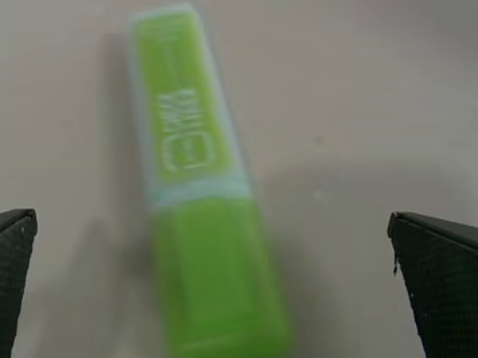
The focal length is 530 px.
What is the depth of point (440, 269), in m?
0.085
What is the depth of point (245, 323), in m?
0.104
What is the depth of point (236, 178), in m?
0.126
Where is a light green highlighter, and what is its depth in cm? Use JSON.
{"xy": [225, 315], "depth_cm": 10.5}
